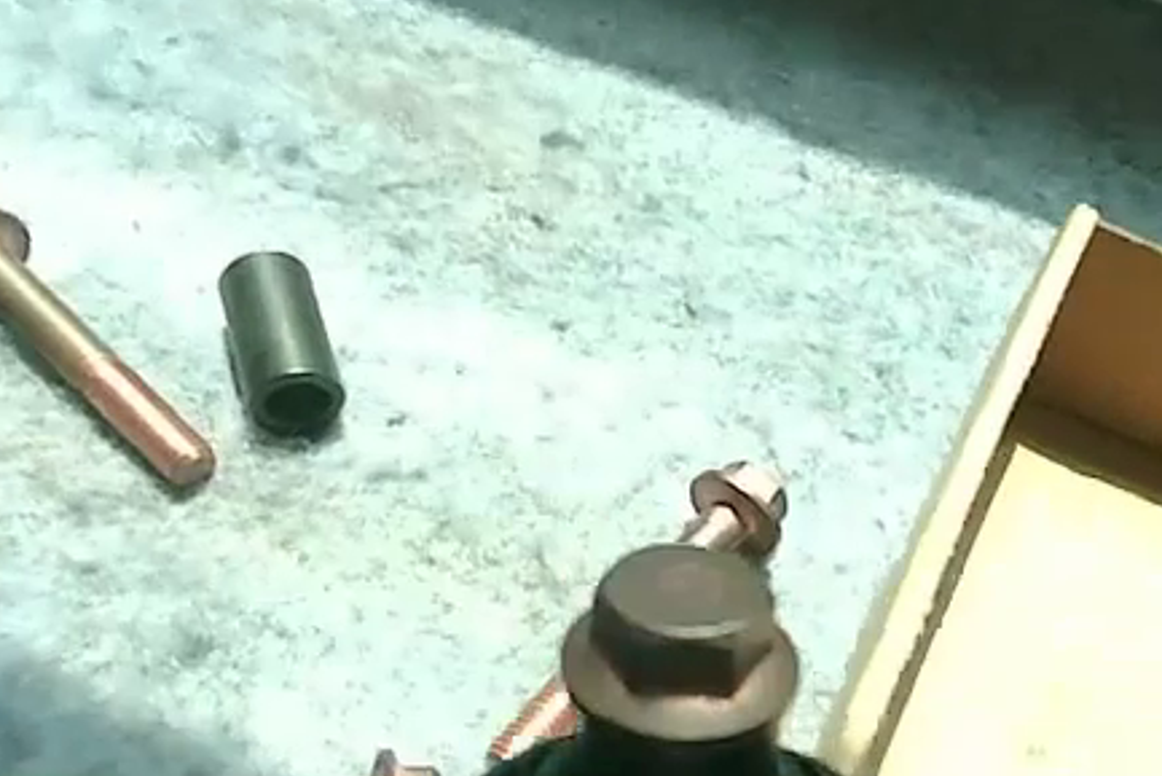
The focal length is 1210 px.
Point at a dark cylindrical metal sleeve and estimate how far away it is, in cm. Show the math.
Pixel: (280, 342)
Edge pixels: (251, 253), (305, 436)
Apparent size = √((305 − 251)² + (436 − 253)²) = 191 px
Actual size ≈ 3.8 cm
Distance from the camera = focal length × actual size ÷ apparent size = 1210 × 3.8 ÷ 191 = 24.1 cm
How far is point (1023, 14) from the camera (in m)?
0.388
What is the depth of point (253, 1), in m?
0.317
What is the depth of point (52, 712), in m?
0.199
